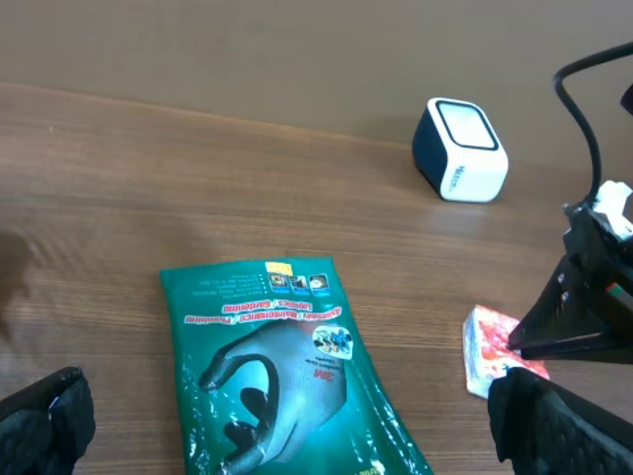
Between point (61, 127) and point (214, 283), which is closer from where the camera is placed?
point (214, 283)

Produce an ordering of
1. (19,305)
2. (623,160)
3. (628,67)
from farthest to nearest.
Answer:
(623,160) > (628,67) > (19,305)

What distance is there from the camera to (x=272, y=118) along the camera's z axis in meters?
0.606

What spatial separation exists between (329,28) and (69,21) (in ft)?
1.037

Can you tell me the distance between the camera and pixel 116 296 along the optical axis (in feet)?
0.994

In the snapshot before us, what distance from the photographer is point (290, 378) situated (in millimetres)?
263

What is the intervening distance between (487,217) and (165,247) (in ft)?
1.249

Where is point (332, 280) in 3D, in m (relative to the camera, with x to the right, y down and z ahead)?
(0.013, 0.035, 0.349)

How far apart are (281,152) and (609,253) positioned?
377mm

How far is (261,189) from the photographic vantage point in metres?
0.463

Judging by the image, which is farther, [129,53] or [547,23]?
[547,23]

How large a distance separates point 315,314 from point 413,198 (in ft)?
0.862

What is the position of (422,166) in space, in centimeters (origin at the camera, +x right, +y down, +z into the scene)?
(14.0, -9.4, 57.4)

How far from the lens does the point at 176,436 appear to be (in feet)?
0.774

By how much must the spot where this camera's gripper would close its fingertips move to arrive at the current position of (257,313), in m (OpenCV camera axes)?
(-0.036, 0.019, 0.204)

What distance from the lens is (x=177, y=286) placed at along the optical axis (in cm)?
30.4

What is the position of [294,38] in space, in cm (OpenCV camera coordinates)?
(-2.8, -25.4, 54.5)

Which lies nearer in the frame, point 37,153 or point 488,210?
point 37,153

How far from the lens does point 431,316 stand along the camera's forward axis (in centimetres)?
36.6

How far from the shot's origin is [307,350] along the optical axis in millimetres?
285

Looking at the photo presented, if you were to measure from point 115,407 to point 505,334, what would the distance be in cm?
27.7

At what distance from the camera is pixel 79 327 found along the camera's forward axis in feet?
0.902

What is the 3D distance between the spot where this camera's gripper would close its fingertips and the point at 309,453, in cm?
15.8

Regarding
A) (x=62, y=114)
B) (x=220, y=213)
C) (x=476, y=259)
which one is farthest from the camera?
(x=62, y=114)

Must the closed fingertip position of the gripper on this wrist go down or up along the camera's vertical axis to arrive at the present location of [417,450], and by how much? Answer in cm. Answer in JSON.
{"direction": "down", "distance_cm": 9.0}

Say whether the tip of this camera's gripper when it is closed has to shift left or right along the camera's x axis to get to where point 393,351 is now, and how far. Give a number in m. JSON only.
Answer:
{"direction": "right", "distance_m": 0.063}

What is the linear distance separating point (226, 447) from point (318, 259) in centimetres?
17.5
